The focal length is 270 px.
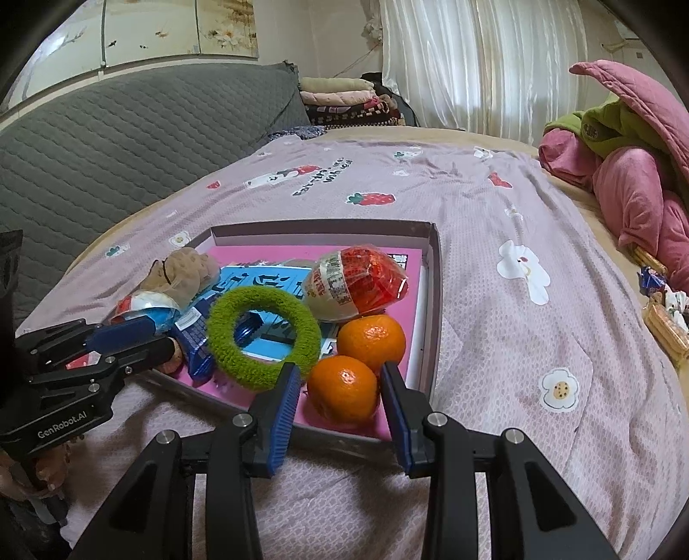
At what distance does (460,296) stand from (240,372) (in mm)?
179

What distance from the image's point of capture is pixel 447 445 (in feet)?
0.20

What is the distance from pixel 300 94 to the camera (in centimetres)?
141.5

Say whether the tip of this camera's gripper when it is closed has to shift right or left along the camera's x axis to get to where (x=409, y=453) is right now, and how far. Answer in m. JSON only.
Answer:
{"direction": "right", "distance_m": 0.018}

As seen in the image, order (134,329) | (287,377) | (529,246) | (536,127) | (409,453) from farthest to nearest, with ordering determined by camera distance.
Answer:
(536,127)
(529,246)
(134,329)
(287,377)
(409,453)

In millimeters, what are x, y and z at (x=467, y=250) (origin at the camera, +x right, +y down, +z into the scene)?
(137, -57, 264)

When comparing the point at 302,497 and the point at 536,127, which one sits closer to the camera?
the point at 302,497

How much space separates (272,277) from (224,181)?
0.53 m

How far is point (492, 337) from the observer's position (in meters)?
0.17

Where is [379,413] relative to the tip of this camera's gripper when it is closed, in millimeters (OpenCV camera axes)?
(19, 23, 2)

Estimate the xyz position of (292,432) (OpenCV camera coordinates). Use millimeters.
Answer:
(-23, 62, 112)

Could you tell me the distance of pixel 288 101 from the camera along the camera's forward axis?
4.187 ft

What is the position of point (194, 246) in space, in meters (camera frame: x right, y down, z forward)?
(-0.201, -0.075, 0.316)

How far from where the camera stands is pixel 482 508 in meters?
0.09

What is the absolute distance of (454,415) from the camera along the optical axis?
5.02 inches

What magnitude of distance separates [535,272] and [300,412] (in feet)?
0.84

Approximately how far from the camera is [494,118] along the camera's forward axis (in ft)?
5.68

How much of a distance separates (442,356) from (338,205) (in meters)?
0.31

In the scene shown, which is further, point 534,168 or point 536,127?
point 536,127

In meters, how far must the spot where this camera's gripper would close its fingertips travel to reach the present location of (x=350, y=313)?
0.05

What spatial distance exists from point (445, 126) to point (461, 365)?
2.67 m

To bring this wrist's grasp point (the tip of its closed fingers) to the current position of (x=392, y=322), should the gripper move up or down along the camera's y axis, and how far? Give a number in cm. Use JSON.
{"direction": "up", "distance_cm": 2.5}

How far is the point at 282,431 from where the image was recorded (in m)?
0.08

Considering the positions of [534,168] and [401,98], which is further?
[401,98]

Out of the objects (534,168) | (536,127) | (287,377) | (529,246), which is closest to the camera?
(287,377)

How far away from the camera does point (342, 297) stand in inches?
6.57

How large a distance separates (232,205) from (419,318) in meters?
0.42
